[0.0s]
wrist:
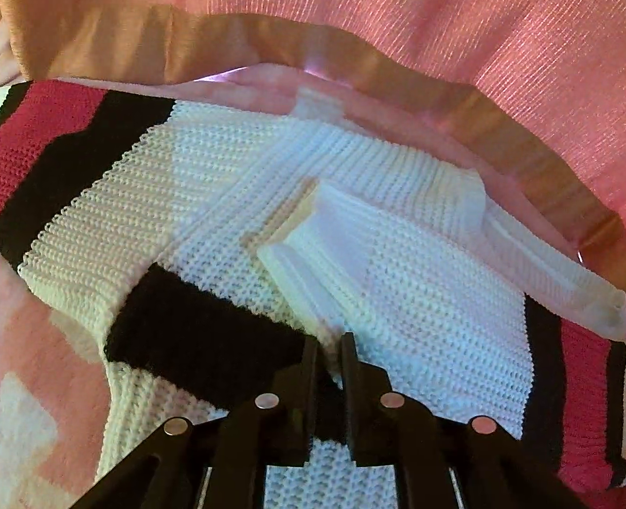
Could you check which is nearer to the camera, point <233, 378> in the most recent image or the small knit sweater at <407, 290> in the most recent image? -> point <233, 378> in the most recent image
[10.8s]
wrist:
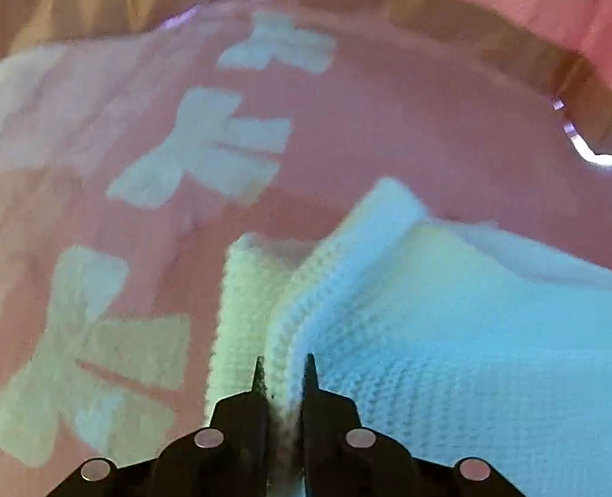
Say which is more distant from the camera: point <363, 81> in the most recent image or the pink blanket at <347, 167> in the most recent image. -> point <363, 81> in the most recent image
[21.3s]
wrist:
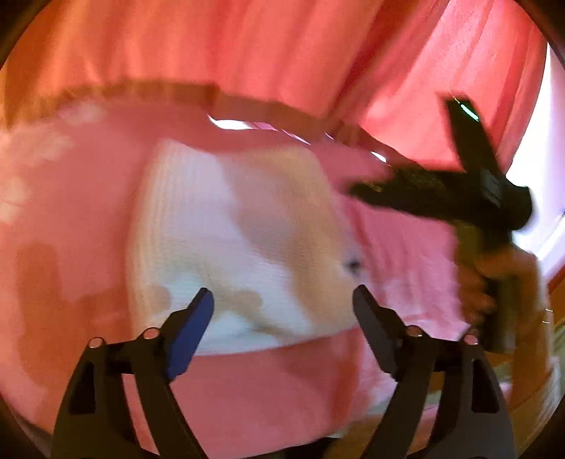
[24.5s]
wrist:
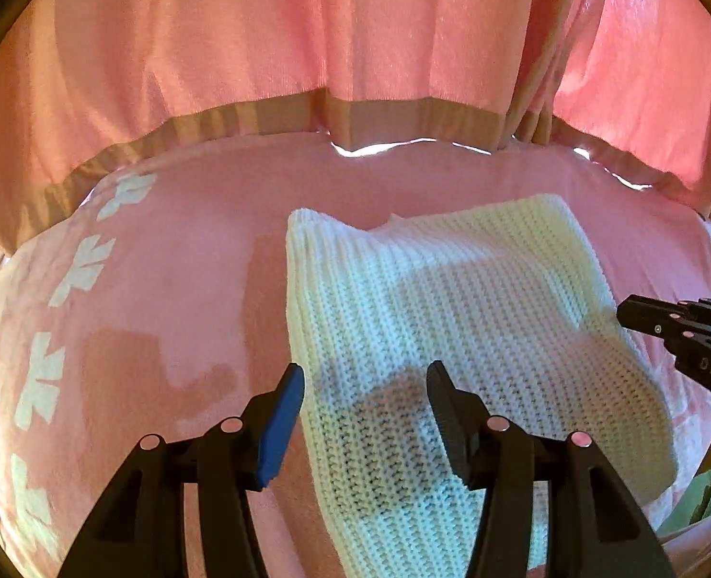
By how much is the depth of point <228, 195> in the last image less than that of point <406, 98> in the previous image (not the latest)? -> 176 millimeters
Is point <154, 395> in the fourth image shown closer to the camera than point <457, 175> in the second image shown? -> yes
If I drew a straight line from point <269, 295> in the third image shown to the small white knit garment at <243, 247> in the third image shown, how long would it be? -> ~64 millimeters
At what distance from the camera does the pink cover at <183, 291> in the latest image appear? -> ~228 millimeters
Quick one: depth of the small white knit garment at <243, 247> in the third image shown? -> ~251 millimeters
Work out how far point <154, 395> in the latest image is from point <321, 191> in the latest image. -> ~265 millimeters
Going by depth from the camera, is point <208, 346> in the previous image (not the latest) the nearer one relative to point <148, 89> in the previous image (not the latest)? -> yes
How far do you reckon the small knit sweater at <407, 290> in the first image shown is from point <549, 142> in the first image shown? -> ~192 millimeters
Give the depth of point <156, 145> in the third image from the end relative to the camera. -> ~214 millimeters
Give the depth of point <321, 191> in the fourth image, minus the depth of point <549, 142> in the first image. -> 141 millimeters
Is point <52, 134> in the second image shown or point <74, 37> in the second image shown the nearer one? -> point <52, 134> in the second image shown
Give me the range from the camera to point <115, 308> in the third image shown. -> ~152 millimeters
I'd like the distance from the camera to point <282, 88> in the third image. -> ~430 millimeters
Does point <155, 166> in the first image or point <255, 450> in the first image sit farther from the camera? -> point <155, 166> in the first image
